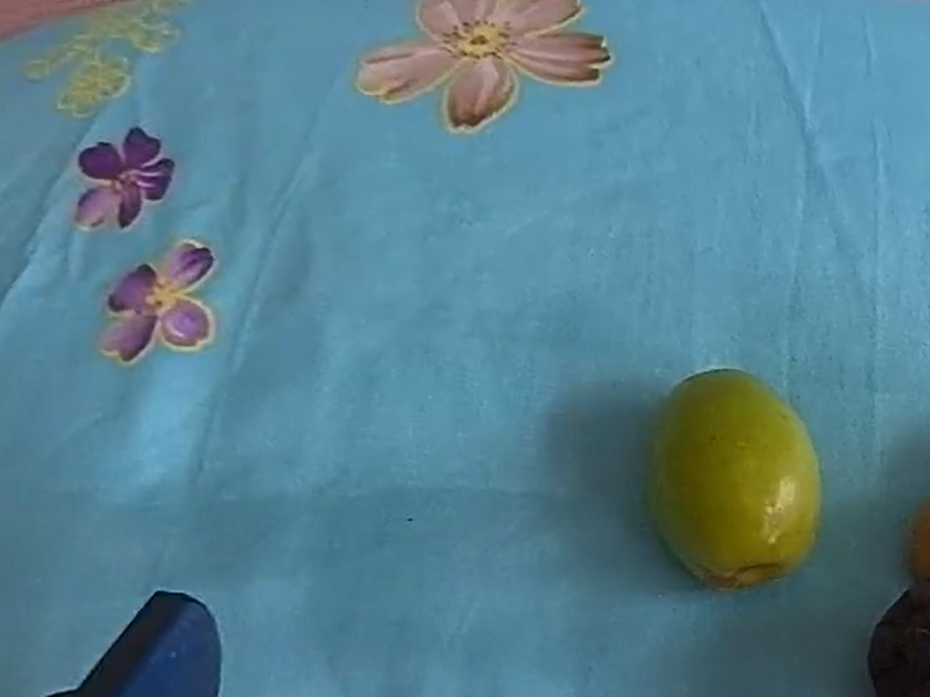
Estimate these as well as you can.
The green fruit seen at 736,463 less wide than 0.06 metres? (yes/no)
Yes.
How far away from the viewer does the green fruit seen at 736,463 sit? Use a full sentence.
Looking through the camera, the green fruit seen at 736,463 is about 18.1 centimetres away.
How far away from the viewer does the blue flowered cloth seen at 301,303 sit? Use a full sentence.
Relative to the camera, the blue flowered cloth seen at 301,303 sits at a depth of 24.2 centimetres.
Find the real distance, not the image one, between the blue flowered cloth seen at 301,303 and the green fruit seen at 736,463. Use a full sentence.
The distance separating the blue flowered cloth seen at 301,303 and the green fruit seen at 736,463 is roughly 13.3 centimetres.
